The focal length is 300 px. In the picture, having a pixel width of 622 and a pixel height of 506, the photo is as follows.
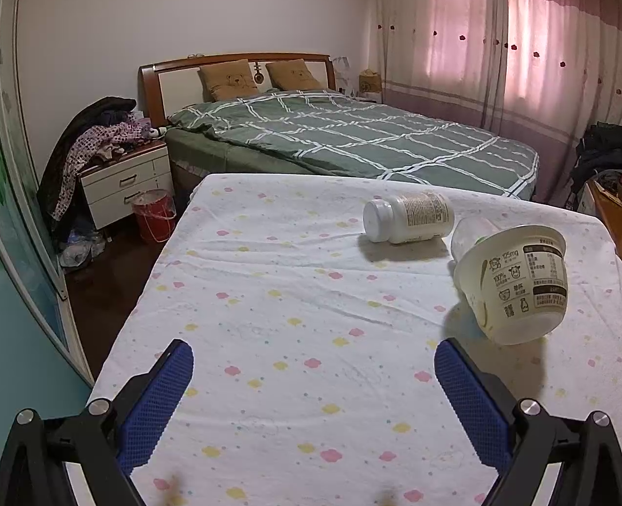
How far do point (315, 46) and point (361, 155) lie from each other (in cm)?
219.9

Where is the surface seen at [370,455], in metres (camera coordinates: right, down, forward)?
(0.031, 0.104, 0.128)

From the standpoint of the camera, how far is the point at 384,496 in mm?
108

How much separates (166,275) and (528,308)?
0.892 ft

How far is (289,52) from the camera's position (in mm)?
2333

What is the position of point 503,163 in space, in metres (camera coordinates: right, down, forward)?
(0.942, -0.447, 1.214)

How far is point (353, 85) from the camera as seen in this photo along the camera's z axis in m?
3.077

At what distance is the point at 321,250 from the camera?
0.891ft

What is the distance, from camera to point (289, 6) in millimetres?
2065

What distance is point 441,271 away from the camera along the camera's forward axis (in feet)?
0.821

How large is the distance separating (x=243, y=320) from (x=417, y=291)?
0.446 feet

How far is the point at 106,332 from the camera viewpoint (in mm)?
1073

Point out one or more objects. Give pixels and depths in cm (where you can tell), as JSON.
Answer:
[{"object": "green plaid cover", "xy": [352, 140], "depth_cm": 129.4}, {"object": "red bucket", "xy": [154, 215], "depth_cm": 153.2}, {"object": "cream yogurt cup", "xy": [515, 282], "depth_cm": 14.9}, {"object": "white pill bottle", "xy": [407, 223], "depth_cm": 25.9}, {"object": "clear cup", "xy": [466, 238]}]

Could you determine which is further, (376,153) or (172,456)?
(376,153)

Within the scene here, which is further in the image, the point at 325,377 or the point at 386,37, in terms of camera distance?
the point at 386,37

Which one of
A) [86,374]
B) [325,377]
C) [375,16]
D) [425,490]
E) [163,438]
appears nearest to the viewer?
[425,490]

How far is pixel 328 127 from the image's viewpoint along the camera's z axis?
4.924 ft

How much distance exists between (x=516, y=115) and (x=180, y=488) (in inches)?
126.78
